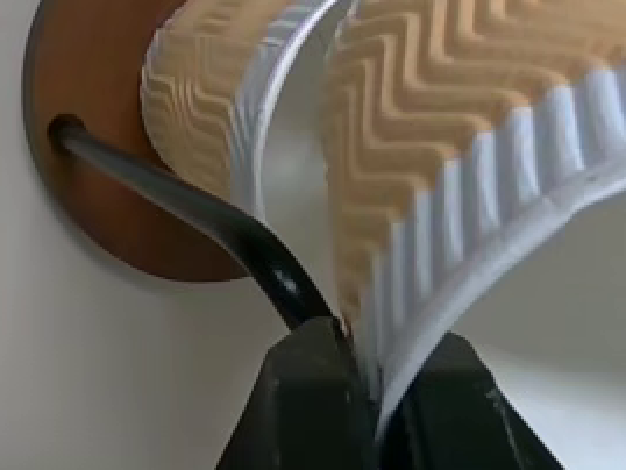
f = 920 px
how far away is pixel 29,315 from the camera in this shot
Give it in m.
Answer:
0.251 m.
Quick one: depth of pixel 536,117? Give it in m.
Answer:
0.080 m.
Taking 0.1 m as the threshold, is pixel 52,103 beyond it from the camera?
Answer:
Yes.
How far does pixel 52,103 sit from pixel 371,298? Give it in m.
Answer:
0.166 m.
